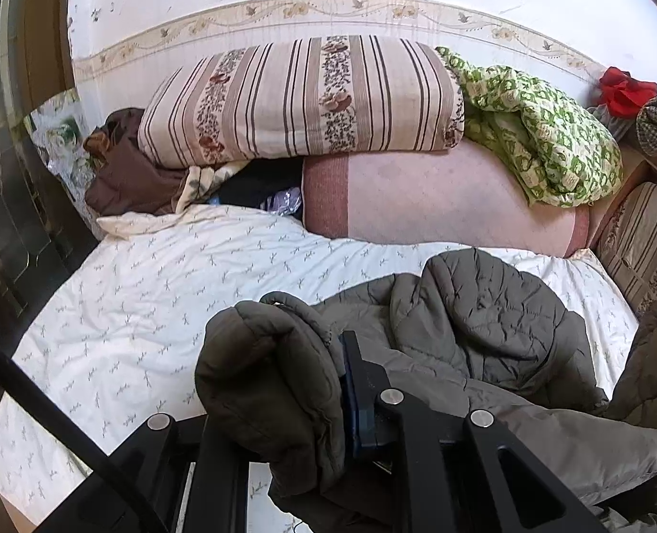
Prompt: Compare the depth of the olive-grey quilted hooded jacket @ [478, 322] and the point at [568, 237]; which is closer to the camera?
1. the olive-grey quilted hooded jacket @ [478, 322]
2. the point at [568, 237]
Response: 1

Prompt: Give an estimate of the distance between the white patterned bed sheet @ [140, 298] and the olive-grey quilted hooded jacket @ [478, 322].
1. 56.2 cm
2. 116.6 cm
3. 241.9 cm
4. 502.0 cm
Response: 1

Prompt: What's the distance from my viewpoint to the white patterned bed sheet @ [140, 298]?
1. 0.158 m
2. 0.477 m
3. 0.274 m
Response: 2

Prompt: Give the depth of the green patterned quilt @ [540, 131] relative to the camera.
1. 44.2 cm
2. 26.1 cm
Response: 1

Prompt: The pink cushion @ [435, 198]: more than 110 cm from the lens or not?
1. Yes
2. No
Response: 2

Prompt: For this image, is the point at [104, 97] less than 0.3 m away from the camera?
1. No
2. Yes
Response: 1

